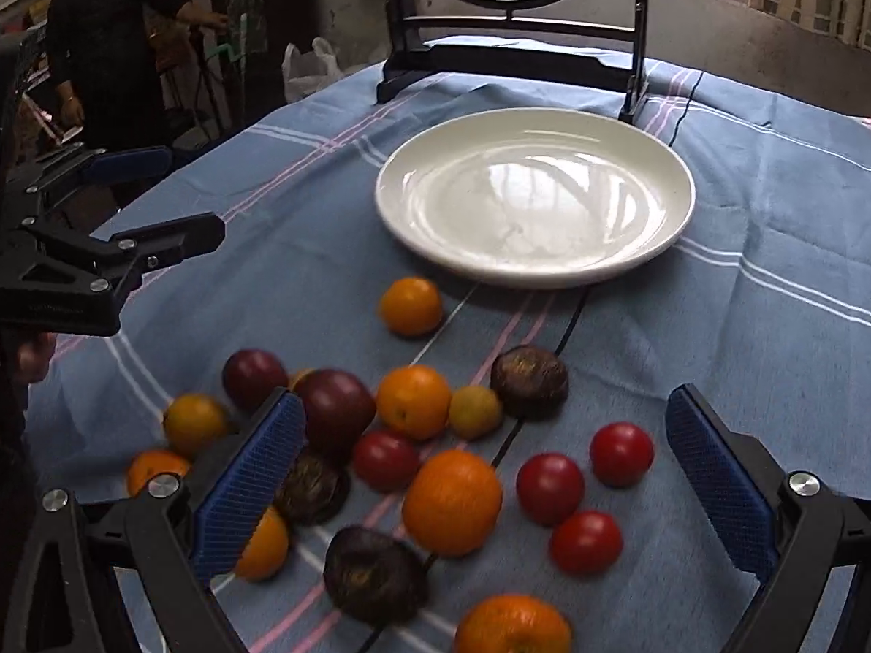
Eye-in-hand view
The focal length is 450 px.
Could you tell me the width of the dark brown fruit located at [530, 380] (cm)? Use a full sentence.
The width of the dark brown fruit located at [530, 380] is 3.9 centimeters.
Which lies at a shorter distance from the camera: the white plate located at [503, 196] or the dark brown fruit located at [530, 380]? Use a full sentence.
Of the white plate located at [503, 196] and the dark brown fruit located at [530, 380], the one in front from the camera's view is the dark brown fruit.
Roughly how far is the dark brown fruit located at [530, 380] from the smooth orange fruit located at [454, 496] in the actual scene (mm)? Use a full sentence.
The real-world distance between the dark brown fruit located at [530, 380] and the smooth orange fruit located at [454, 496] is approximately 77 millimeters.
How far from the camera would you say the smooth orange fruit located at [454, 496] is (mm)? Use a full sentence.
The smooth orange fruit located at [454, 496] has a depth from the camera of 155 millimeters.
